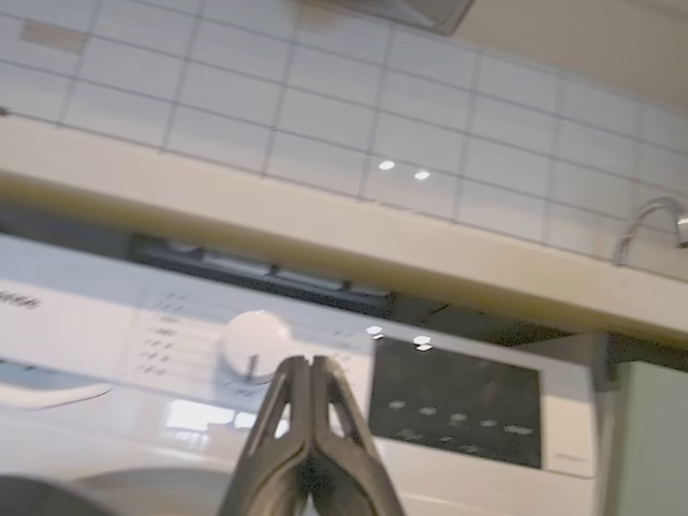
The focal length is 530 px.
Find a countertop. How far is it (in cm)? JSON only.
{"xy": [268, 220], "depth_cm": 38.1}
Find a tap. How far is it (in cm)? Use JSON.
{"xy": [684, 226], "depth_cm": 90.3}
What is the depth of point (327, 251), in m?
0.387
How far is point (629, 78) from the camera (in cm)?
92.0
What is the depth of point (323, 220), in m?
0.387
